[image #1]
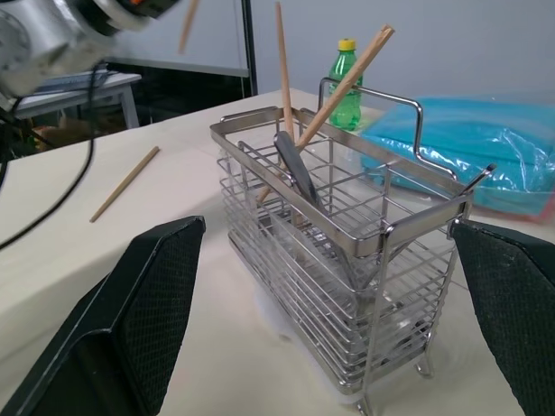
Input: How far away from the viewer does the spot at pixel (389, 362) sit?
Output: roughly 239 millimeters
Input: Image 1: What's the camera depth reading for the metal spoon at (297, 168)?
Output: roughly 220 millimeters
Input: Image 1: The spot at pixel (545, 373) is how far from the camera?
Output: roughly 65 millimeters
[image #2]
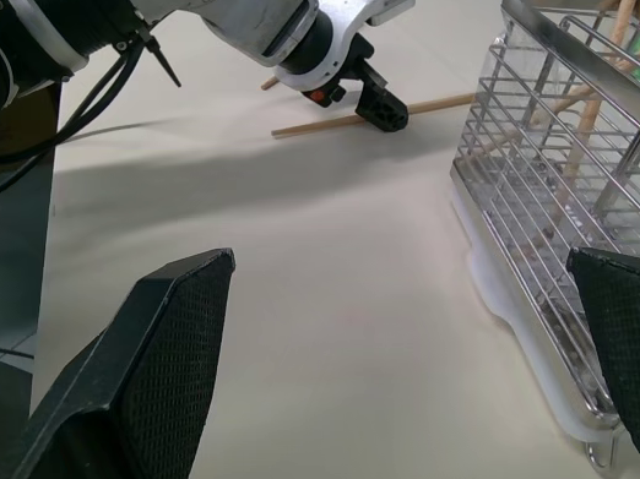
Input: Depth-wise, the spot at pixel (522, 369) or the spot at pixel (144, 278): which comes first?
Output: the spot at pixel (144, 278)
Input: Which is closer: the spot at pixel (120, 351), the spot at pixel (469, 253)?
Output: the spot at pixel (120, 351)
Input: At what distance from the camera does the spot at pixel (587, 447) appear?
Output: roughly 223 millimeters
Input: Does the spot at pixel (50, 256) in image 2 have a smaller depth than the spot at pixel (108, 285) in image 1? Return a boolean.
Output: false
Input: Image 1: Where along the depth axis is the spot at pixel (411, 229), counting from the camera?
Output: roughly 172 millimeters
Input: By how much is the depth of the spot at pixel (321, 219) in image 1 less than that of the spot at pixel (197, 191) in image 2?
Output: 152 millimeters
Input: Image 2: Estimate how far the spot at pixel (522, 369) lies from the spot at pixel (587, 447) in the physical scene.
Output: roughly 46 millimeters
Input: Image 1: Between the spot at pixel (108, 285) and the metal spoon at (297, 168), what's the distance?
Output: roughly 167 millimeters
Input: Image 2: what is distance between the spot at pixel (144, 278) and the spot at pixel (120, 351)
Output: roughly 17 millimeters
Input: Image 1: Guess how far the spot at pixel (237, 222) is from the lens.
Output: roughly 340 millimeters
